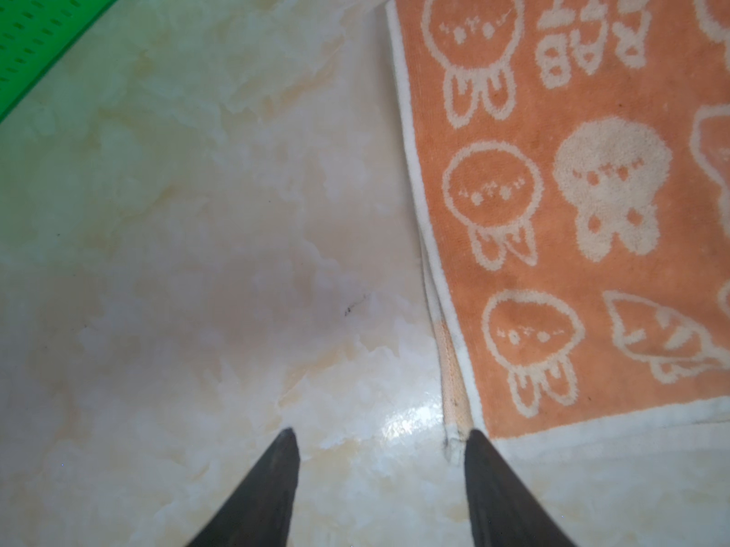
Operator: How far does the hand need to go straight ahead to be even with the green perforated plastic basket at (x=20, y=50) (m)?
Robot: 0.148 m
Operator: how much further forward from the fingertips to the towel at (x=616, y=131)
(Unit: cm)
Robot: 10.0 cm
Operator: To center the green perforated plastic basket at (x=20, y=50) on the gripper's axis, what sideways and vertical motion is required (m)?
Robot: left 0.200 m, then up 0.115 m
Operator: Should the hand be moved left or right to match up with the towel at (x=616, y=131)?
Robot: right
